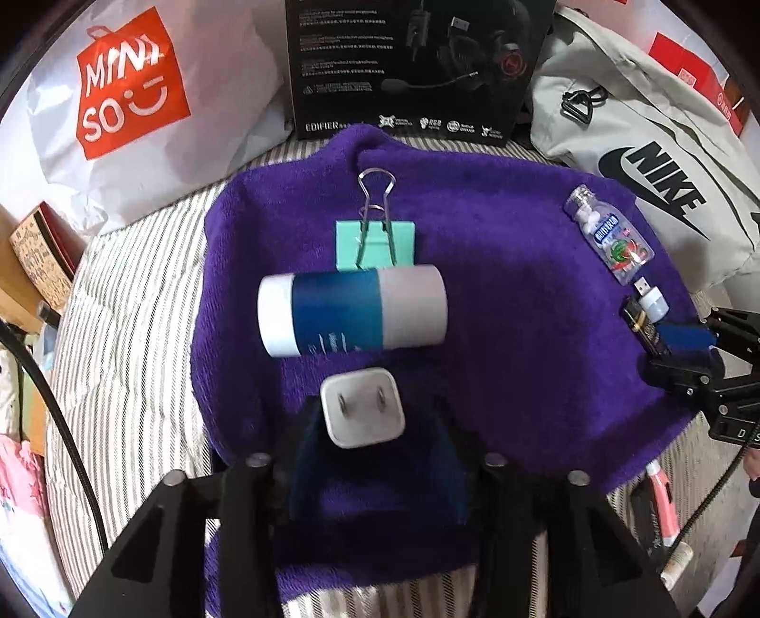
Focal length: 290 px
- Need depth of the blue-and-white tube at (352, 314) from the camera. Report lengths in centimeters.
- 10.9 cm
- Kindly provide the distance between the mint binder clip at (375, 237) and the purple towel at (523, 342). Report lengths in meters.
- 0.096 m
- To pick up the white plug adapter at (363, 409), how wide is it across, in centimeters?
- 2.8 cm
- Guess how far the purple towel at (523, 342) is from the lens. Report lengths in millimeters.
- 143 mm
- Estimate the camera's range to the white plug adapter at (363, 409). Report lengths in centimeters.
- 9.9 cm
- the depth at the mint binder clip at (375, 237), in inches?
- 5.7 in
